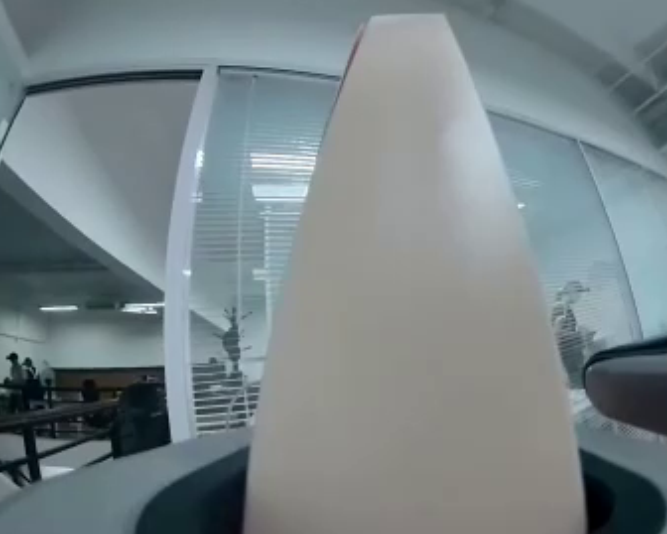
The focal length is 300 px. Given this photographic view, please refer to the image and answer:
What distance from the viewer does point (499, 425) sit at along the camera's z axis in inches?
2.08

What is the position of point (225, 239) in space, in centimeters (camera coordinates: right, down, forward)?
(-34.0, -8.6, 95.6)

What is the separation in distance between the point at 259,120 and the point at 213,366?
86.9 centimetres

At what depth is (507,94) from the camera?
4.750 ft

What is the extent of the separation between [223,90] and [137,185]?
1.189 meters

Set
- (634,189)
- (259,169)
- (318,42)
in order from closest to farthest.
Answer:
1. (259,169)
2. (318,42)
3. (634,189)

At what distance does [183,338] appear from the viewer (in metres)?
0.830

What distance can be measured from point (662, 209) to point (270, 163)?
9.727 ft

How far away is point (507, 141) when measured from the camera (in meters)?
1.305

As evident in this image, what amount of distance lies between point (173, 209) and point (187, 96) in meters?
0.723

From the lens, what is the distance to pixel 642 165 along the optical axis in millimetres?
1649

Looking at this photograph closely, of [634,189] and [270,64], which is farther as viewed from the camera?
[634,189]

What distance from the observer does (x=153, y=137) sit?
1.551m

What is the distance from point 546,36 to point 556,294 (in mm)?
2313

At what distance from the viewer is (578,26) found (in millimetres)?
1466

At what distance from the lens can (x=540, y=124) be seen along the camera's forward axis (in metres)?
1.412

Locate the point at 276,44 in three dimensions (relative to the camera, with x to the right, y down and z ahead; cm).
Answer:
(-30.0, -99.4, 121.7)

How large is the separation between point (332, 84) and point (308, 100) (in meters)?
0.154

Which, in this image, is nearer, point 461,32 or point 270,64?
point 270,64

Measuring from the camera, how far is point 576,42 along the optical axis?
5.495ft

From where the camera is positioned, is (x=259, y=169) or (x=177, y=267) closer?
(x=177, y=267)

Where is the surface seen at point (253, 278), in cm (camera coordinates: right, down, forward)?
(-24.6, 3.6, 93.8)

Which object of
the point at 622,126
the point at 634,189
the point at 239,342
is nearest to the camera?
the point at 239,342
